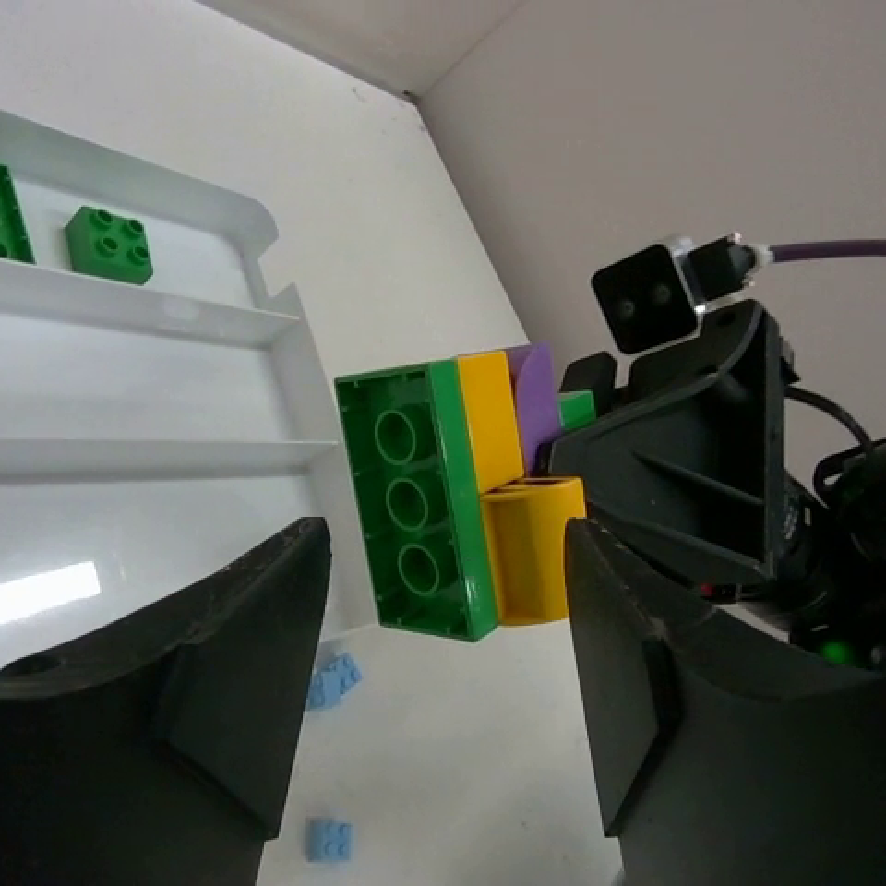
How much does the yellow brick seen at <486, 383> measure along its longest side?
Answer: 3.1 centimetres
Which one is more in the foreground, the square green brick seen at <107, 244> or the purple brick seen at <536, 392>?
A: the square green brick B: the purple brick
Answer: B
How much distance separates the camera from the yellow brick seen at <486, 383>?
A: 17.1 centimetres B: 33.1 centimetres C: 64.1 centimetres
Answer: A
